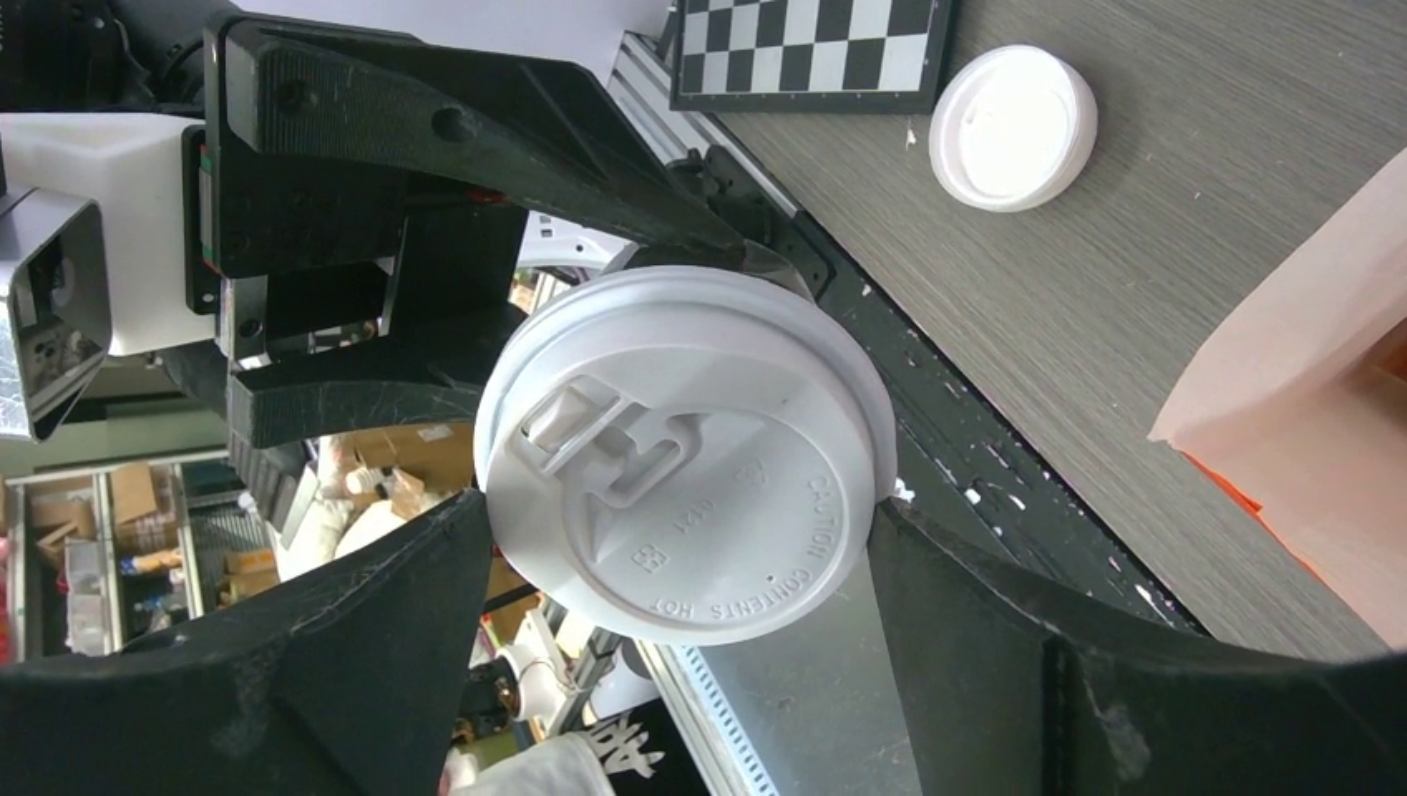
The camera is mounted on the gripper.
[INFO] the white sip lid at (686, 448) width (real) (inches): 3.1
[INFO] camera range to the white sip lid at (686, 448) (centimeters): 13.9
